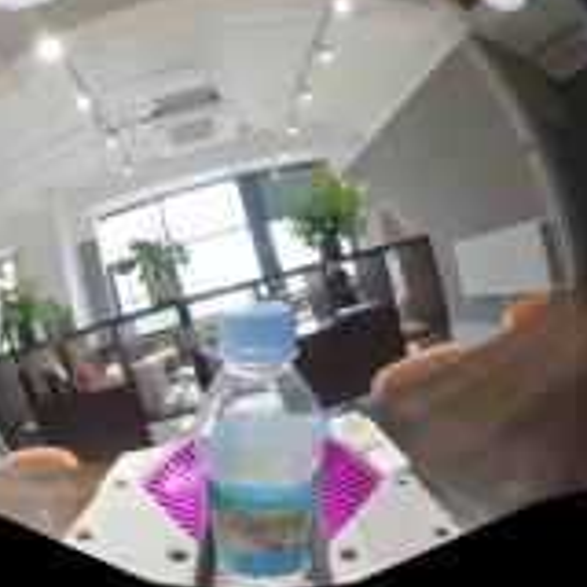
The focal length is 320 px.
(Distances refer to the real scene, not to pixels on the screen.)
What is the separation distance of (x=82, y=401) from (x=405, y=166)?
4.69 metres

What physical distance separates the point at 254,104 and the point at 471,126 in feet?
11.07

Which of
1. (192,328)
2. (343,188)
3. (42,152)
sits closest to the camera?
(192,328)

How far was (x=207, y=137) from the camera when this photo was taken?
11.302 ft

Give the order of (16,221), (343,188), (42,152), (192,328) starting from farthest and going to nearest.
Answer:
(16,221), (42,152), (343,188), (192,328)

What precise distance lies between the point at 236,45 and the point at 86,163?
3254 mm

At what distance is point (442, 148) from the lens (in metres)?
3.40

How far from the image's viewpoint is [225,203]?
6127mm

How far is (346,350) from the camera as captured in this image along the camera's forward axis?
5.467ft

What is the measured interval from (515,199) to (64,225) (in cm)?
700.1

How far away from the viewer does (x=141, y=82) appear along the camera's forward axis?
10.081ft

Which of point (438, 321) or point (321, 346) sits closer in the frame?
point (321, 346)

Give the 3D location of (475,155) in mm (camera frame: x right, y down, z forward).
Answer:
(2082, -1529, 2910)

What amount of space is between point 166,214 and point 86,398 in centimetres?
516.4

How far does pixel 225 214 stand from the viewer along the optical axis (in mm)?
6119

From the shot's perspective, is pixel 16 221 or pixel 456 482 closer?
pixel 456 482

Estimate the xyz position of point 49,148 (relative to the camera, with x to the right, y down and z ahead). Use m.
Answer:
(-3.532, -2.241, 3.356)

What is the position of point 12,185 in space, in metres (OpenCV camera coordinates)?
(-4.540, -1.886, 3.504)

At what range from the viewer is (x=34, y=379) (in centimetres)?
138.1

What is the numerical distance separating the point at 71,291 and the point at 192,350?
4782 millimetres

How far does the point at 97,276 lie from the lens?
5.47 m

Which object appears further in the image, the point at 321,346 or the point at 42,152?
the point at 42,152

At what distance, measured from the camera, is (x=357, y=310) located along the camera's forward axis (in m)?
1.76
